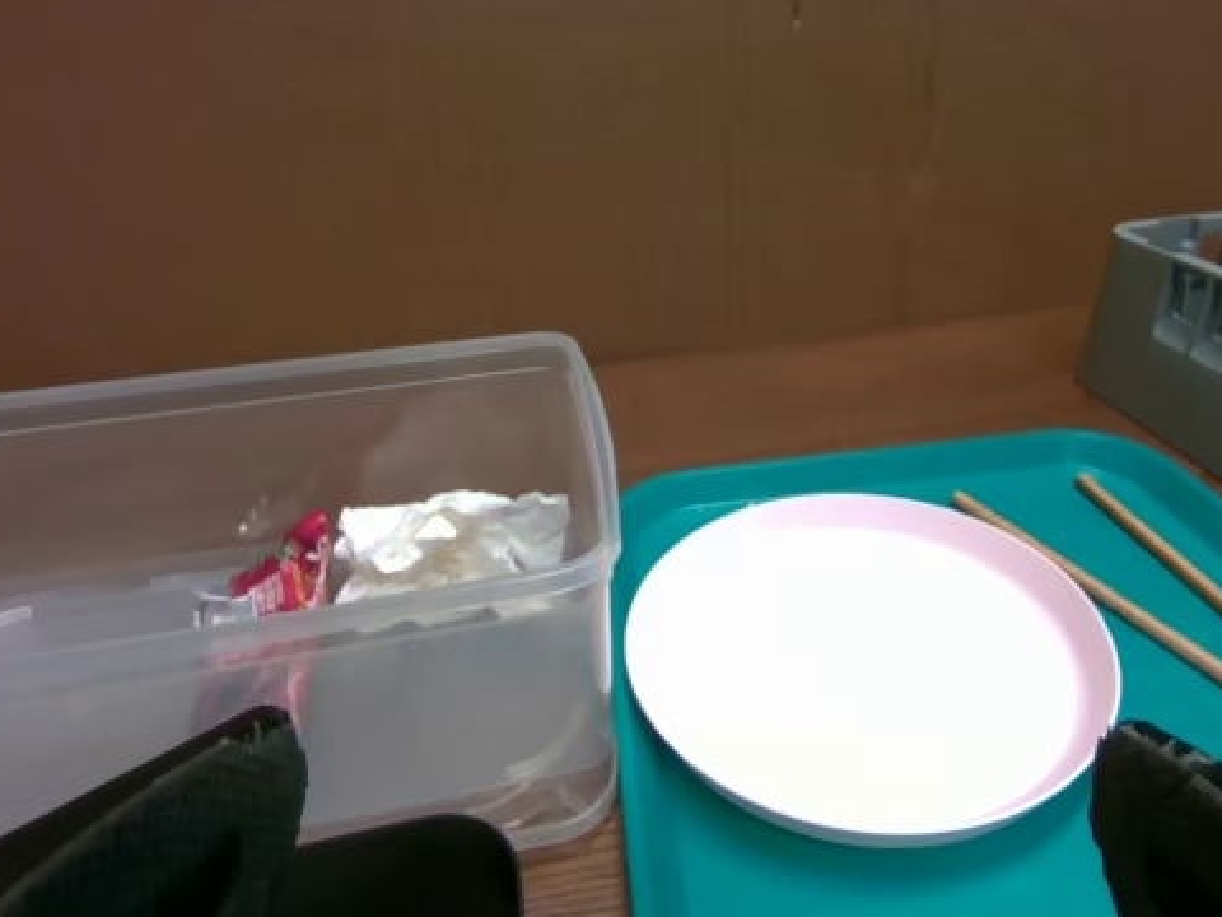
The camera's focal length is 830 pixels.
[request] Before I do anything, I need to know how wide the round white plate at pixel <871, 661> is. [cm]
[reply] ~18.3 cm.
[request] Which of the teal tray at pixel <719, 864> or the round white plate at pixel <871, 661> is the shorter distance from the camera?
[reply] The teal tray.
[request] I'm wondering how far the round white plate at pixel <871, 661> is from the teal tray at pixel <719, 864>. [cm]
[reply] ~10.6 cm.
